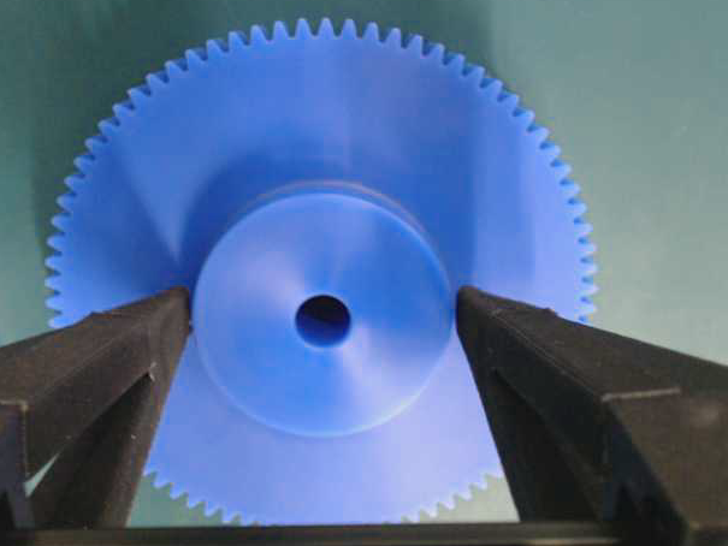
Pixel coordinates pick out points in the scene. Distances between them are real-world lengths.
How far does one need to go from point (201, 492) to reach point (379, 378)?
5.4 cm

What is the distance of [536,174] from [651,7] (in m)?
0.048

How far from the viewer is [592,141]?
0.180m

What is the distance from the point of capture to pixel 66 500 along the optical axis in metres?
0.126

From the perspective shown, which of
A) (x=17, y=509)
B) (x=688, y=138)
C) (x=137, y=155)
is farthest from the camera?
(x=688, y=138)

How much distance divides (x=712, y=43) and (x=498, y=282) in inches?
2.91

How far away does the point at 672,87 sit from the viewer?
17.8 cm

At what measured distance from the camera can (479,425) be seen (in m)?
0.180

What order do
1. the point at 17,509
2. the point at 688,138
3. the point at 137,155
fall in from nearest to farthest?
the point at 17,509, the point at 137,155, the point at 688,138

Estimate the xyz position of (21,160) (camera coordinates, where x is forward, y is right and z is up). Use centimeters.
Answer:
(17.5, -7.9, 2.6)

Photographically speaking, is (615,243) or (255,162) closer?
(255,162)

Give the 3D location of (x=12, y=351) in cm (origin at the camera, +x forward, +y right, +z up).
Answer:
(11.8, -5.5, -1.2)

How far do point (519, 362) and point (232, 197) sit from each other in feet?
0.237

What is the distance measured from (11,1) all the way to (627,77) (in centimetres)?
13.9

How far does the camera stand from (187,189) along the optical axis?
16.3 centimetres

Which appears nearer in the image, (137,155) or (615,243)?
(137,155)

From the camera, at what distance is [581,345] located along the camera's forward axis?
117 millimetres

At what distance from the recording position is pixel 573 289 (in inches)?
6.85

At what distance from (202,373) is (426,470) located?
0.189 feet

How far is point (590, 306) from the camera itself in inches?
6.91

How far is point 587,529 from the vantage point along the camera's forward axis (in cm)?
9.0

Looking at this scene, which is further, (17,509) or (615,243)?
(615,243)

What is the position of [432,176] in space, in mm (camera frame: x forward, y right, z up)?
(165, 15, 21)
